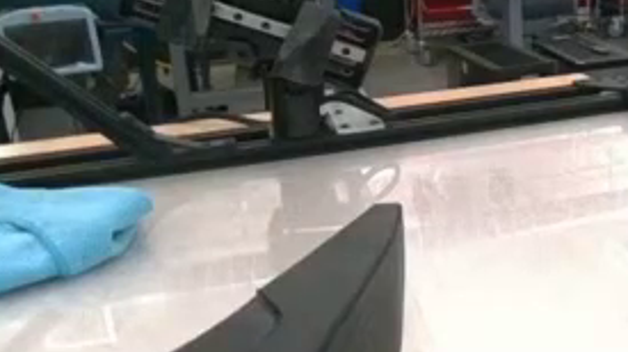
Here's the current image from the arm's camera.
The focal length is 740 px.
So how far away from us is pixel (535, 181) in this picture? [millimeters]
approx. 626 mm
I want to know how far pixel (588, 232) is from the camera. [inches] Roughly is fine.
approx. 21 in
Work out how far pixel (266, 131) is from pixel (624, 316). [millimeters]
approx. 463 mm
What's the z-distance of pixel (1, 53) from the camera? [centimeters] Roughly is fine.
approx. 69 cm
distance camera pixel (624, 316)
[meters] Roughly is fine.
approx. 0.43 m
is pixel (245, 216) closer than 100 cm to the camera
yes
